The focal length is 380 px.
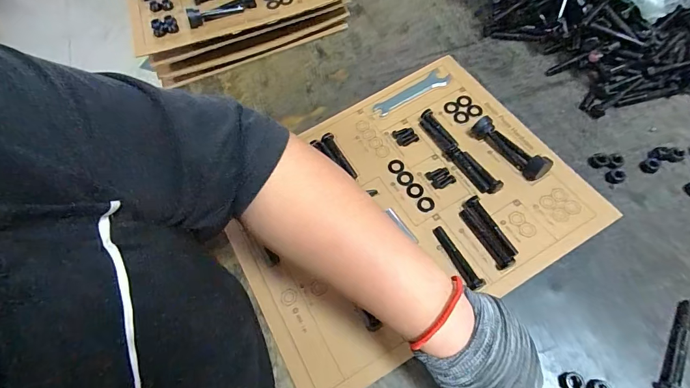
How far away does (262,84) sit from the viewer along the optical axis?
1.817ft

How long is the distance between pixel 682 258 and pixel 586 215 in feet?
0.31

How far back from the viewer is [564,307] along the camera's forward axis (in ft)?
1.22

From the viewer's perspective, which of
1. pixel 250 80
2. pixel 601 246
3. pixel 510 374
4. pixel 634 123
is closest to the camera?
pixel 510 374

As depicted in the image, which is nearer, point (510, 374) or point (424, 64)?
point (510, 374)

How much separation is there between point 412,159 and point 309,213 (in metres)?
0.22

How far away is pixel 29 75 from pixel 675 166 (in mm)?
591

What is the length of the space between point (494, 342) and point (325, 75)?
0.42m

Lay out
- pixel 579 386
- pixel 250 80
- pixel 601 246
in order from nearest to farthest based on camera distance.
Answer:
pixel 579 386 → pixel 601 246 → pixel 250 80

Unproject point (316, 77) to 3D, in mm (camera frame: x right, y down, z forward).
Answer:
(-42, -172, 555)

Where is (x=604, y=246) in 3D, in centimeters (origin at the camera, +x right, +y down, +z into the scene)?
(27.3, 5.5, 39.6)

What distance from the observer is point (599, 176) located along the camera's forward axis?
0.43 meters

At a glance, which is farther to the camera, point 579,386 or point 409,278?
point 579,386

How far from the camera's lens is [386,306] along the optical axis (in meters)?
0.29

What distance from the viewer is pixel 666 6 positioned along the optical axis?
0.47 metres

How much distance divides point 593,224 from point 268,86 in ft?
1.48

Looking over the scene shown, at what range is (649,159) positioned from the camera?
1.407ft

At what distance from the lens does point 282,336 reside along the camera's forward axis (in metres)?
0.39

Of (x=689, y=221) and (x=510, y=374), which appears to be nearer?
(x=510, y=374)

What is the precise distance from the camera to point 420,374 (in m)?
0.36

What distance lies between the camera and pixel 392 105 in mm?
508

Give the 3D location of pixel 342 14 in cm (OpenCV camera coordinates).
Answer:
(-0.4, -27.5, 57.6)

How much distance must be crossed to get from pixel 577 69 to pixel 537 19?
0.300ft
